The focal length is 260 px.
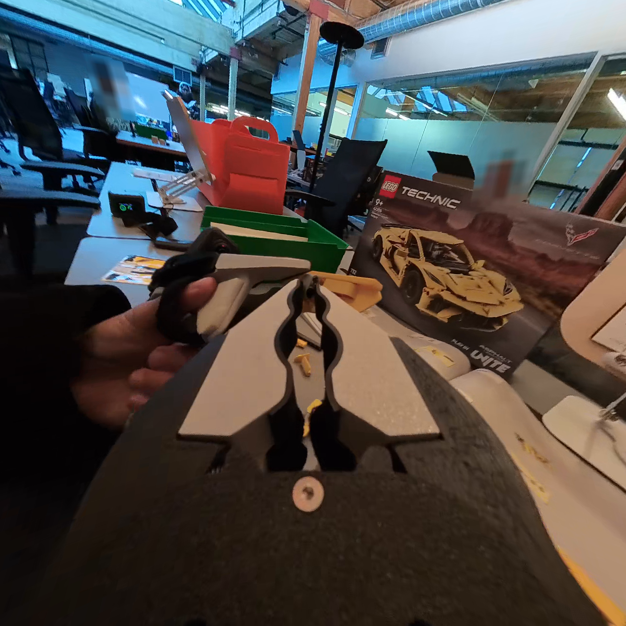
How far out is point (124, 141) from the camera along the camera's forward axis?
6.948 feet

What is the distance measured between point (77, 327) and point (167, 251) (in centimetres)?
47.0

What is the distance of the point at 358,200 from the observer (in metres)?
3.019

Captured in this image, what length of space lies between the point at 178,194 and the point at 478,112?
4.643 m

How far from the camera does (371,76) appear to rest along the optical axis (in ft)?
15.781

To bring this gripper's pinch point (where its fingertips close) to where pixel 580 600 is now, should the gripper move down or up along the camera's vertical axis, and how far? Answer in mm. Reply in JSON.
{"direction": "down", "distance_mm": 60}

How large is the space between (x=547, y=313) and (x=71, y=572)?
0.515 m

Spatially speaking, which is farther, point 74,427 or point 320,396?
point 320,396

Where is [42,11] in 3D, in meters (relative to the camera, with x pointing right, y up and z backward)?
(-4.058, 4.528, -3.945)

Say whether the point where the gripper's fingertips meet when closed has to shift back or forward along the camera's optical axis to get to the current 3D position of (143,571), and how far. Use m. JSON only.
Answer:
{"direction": "back", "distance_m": 0.111}

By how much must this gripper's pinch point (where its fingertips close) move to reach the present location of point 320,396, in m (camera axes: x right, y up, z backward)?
(0.010, -0.120, -0.178)

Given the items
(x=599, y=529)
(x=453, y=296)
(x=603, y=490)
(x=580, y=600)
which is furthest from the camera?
(x=453, y=296)

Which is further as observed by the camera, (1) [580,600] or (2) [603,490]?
(2) [603,490]

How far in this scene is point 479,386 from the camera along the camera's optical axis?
1.197 ft

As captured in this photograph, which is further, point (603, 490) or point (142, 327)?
point (603, 490)

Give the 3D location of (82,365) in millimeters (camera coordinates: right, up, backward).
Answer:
(-153, -35, -175)

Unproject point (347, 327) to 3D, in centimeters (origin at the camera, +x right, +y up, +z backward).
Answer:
(1.3, -0.6, -10.0)

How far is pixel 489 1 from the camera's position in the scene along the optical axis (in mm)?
2570

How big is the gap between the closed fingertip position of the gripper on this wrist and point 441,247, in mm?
417

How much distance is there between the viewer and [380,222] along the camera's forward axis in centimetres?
56.5

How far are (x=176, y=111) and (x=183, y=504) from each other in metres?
1.124

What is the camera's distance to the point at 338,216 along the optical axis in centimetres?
127.9

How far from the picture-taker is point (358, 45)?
7.766ft

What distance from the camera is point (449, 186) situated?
1.514ft

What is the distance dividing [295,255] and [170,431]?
1.672ft

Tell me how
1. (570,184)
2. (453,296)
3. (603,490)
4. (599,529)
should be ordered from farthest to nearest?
(570,184) > (453,296) > (603,490) > (599,529)

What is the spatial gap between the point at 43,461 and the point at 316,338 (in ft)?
1.057
